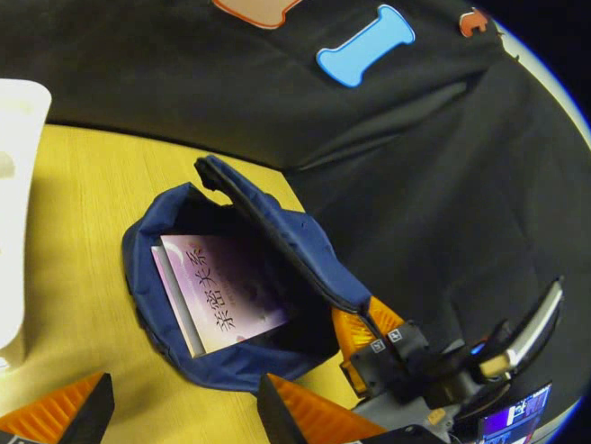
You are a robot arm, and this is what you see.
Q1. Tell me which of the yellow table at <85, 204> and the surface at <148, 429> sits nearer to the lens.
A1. the surface at <148, 429>

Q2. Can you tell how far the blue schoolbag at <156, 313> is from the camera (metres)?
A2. 0.284 m

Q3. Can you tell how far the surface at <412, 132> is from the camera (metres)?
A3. 0.772 m

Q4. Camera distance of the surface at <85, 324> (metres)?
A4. 0.235 m

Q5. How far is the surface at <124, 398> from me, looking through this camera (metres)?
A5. 0.217 m

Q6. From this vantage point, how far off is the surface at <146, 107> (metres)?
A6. 0.410 m

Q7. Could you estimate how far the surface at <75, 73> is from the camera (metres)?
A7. 0.267 m

